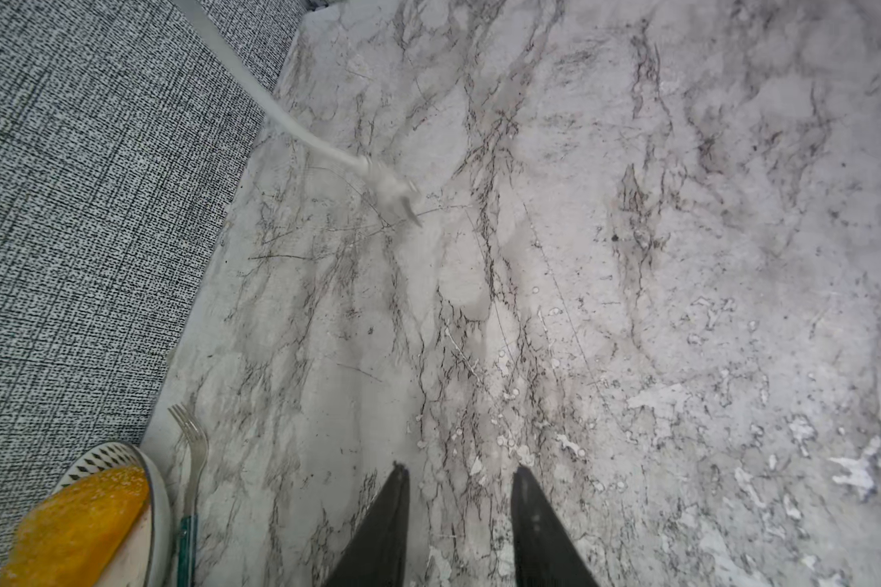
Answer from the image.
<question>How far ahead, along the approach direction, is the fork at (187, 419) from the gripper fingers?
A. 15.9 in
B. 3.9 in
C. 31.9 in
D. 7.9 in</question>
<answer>D</answer>
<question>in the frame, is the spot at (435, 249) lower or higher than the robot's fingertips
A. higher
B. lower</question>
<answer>A</answer>
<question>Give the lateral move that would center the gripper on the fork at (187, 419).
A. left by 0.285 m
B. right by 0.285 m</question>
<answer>A</answer>
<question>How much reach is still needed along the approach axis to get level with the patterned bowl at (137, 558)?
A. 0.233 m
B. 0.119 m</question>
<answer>B</answer>
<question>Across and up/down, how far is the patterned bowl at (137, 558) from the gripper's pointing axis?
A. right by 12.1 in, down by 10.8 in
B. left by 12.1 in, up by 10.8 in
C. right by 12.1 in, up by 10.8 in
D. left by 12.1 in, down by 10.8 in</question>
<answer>D</answer>
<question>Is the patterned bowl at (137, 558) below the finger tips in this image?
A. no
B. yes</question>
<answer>B</answer>
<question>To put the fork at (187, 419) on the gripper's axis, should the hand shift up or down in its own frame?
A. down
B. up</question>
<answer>A</answer>
